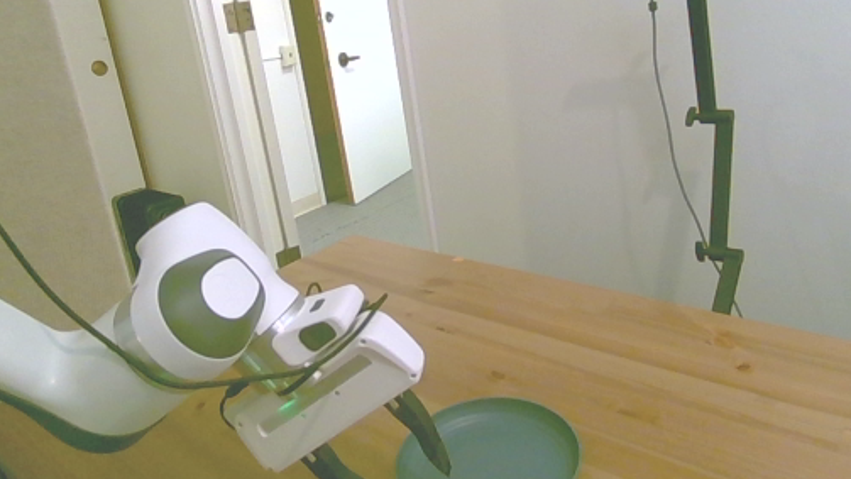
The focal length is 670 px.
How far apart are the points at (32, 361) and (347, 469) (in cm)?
30.4
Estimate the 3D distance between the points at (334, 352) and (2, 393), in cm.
24.7
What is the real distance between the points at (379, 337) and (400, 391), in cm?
6.5
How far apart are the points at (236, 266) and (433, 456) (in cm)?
26.1
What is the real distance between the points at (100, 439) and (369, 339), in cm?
21.9
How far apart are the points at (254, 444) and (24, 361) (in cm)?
23.3
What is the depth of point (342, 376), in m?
0.61
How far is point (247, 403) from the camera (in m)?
0.63
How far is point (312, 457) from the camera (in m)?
0.65
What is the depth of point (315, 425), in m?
0.63
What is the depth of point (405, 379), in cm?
59.9
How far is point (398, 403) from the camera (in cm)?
61.5
